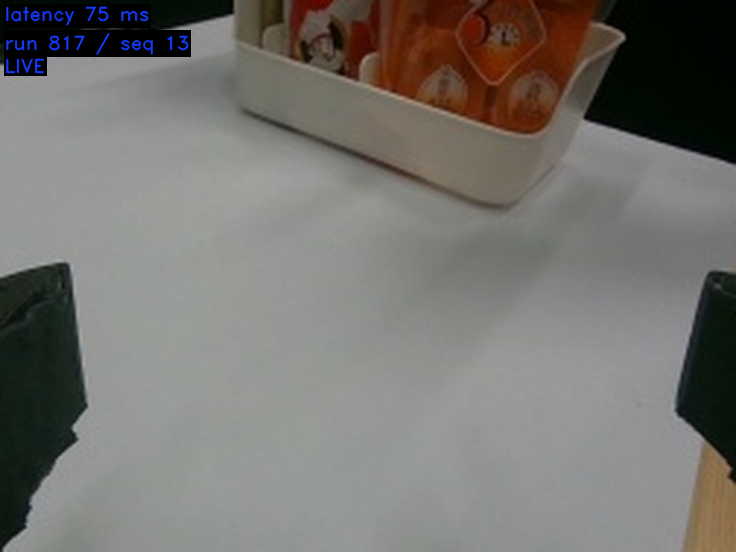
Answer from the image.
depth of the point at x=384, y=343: 10.7 inches
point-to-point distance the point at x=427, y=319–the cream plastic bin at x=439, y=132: 5.3 inches
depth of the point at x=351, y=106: 15.5 inches
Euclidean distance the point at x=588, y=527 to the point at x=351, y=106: 10.8 inches
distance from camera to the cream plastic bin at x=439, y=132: 14.7 inches
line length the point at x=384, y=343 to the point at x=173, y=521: 4.6 inches
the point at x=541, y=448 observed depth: 9.4 inches
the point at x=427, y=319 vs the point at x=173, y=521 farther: The point at x=427, y=319
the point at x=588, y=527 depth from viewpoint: 8.4 inches
